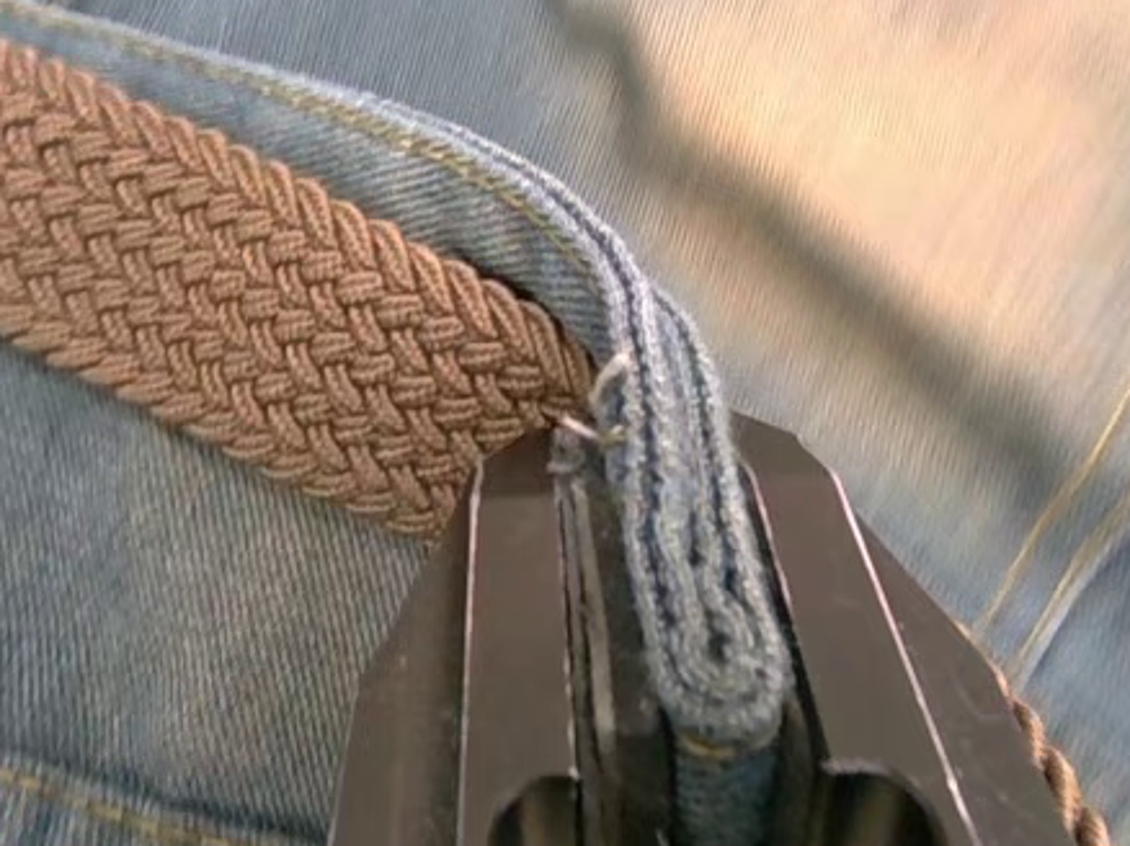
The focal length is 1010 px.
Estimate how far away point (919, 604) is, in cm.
6.5
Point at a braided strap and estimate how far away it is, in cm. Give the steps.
Position in the image: (171, 266)
Edges: (88, 377), (211, 132)
Apparent size = √((211 − 88)² + (377 − 132)²) = 274 px
Physical size ≈ 2.8 cm
Distance = focal length × physical size / apparent size = 1010 × 2.8 / 274 = 10.3 cm
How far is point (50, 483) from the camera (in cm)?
10.5
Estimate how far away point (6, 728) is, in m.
0.094
